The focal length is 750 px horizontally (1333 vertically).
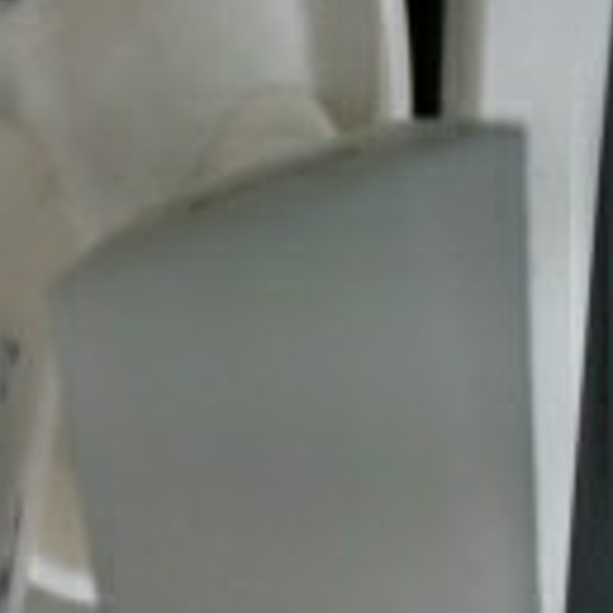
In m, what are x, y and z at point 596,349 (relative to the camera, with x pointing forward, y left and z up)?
(0.169, -0.064, -0.005)

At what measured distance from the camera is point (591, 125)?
125mm

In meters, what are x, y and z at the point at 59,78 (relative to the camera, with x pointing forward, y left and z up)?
(0.149, 0.050, 0.026)

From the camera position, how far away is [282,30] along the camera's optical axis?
0.480 feet

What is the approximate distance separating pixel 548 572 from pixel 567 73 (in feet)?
0.176

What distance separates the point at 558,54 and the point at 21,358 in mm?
93

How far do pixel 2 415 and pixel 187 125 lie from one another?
51 mm

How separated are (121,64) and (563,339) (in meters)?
0.089

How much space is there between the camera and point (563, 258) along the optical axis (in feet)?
0.428

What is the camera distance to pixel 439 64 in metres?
0.151

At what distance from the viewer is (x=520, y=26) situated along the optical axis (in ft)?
0.398

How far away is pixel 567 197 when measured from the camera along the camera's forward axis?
0.128m

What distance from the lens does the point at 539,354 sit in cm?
13.4

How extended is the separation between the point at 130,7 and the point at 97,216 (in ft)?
0.084

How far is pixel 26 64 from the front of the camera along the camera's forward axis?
5.84 inches

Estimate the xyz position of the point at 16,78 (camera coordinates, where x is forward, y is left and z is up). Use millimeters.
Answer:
(149, 59, 26)

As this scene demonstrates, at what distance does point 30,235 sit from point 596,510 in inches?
5.11

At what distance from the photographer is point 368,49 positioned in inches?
5.63
